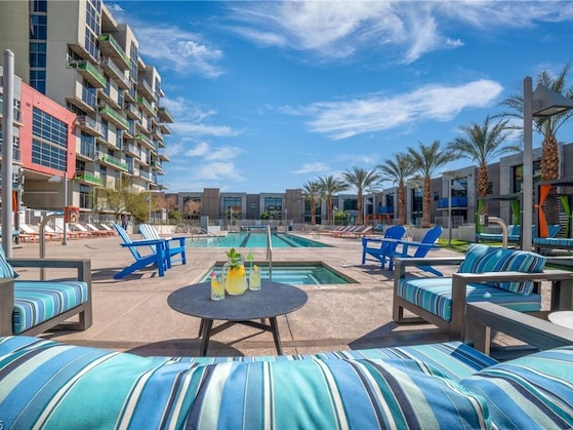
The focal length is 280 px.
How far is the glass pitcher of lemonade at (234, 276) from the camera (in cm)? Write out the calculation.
Opposite edges: (237, 261), (237, 295)
Actual size ≈ 27.1 cm
Apparent size = 295 − 261 = 34 px
Depth = focal length × actual size / apparent size = 280 × 27.1 / 34 = 223.2 cm
